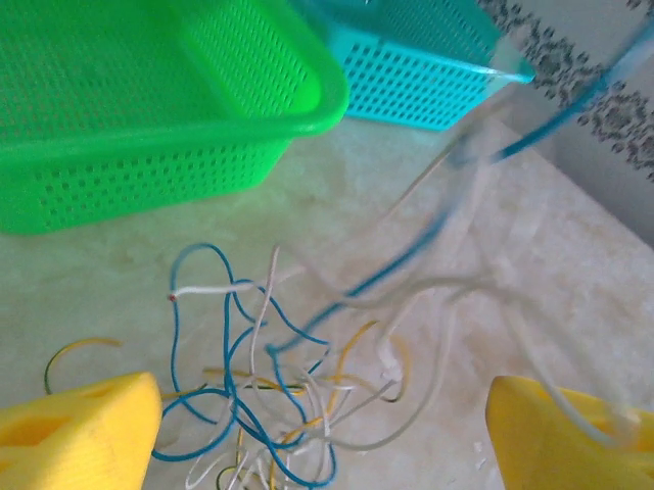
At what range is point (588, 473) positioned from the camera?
2.41 inches

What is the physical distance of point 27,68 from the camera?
30.5 centimetres

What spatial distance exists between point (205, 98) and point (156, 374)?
247mm

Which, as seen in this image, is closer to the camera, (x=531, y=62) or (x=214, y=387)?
(x=214, y=387)

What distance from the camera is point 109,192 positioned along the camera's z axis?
0.222 metres

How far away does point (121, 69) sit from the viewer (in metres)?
0.340

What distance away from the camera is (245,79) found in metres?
0.343

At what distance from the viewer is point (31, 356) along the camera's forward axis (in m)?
0.200

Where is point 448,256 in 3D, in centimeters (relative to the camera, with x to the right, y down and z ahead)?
(11.4, 0.7, 35.7)

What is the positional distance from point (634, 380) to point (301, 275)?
31.0 centimetres

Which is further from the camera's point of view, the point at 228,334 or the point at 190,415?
the point at 228,334

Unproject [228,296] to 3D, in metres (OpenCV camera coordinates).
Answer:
(-0.059, 0.031, 0.258)

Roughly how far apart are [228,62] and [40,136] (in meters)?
0.163

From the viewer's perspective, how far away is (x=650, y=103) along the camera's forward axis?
511 mm

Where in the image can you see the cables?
(271,393)

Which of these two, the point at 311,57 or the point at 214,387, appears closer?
the point at 214,387

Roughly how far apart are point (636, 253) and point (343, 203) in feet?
1.279

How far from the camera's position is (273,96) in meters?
0.320
